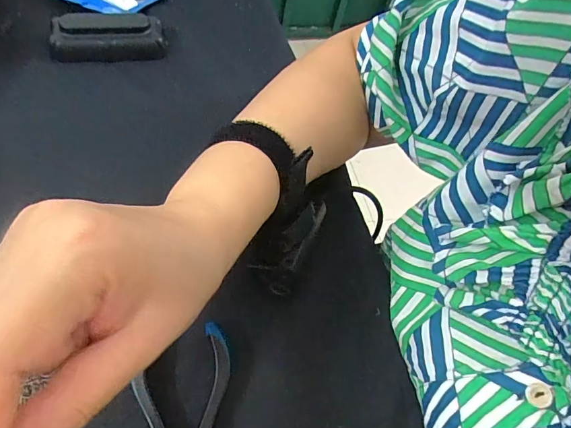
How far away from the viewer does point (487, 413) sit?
0.636 feet

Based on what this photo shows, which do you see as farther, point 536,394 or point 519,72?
point 519,72

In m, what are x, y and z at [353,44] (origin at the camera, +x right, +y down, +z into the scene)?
(0.049, -0.127, 0.314)

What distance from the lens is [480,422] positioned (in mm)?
193

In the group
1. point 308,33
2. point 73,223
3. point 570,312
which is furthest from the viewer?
point 308,33

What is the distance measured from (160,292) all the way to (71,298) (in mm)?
35

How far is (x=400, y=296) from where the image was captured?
0.839 ft

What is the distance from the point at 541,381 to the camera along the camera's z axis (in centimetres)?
18.5

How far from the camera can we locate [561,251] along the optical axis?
0.609 feet

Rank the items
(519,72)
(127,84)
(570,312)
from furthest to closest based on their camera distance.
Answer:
(127,84) → (519,72) → (570,312)

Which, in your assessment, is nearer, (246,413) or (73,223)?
(73,223)

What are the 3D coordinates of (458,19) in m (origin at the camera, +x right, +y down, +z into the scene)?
(0.097, -0.110, 0.245)

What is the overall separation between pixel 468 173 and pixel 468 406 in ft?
0.380

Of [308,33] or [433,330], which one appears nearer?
[433,330]

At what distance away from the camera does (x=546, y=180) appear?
7.53 inches

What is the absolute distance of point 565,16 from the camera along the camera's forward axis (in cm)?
18.4

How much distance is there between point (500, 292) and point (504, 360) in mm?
32

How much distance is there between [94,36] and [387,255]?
0.333 m

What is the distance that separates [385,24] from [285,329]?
201 millimetres

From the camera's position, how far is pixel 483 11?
9.23 inches

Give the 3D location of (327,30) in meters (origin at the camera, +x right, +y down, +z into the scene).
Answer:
(0.188, -0.877, 1.992)

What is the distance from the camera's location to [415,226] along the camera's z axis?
251 mm

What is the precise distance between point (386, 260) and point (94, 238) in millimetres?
247
